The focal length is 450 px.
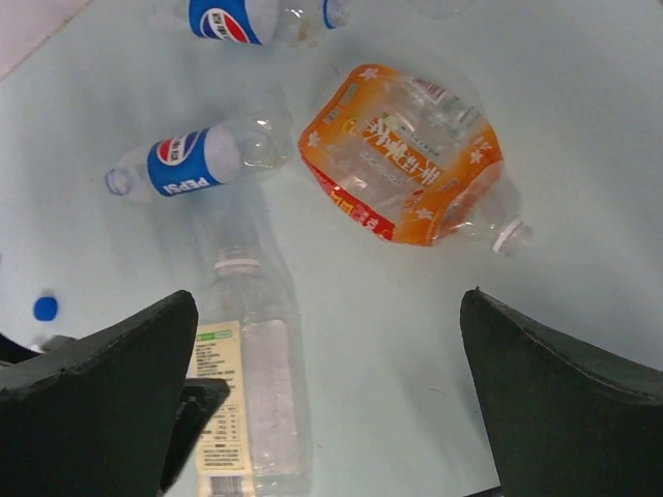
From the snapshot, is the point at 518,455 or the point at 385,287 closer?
the point at 518,455

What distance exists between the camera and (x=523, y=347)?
0.10m

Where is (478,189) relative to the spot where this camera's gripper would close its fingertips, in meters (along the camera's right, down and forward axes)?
(0.111, -0.062, 0.183)

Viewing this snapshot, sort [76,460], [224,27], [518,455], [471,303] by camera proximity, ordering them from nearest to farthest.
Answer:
[76,460], [518,455], [471,303], [224,27]

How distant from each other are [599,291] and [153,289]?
425 mm

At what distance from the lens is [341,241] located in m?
0.41

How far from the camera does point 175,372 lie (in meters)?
0.13

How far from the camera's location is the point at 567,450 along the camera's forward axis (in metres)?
0.08

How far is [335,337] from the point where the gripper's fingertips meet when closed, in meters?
0.26

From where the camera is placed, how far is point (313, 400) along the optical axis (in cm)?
40.1

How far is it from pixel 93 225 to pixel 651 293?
0.57m

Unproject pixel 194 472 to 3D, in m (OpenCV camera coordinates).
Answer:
(-0.136, 0.222, 0.438)

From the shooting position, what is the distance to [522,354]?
100 mm

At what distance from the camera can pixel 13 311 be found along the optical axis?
1.880 feet

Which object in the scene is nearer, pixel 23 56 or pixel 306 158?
pixel 306 158

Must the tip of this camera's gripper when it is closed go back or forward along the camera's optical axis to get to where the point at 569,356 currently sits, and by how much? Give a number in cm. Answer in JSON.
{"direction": "back", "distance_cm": 6.0}

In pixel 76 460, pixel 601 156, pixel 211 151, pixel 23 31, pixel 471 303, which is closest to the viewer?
pixel 76 460

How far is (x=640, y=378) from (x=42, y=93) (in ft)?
2.45

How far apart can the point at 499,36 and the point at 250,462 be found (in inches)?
15.79

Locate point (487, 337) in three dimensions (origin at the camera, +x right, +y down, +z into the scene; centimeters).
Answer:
(4.3, 2.5, 12.3)

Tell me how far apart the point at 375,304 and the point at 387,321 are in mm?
18

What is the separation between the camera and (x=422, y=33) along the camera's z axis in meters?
0.41

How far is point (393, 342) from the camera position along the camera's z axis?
1.251 feet

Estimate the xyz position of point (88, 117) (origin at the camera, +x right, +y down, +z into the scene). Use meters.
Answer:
(-0.314, -0.169, 0.570)

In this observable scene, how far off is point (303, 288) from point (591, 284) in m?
0.24

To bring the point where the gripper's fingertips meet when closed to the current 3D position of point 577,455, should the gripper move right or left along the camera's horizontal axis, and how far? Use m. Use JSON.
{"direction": "right", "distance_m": 0.045}

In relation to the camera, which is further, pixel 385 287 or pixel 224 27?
pixel 224 27
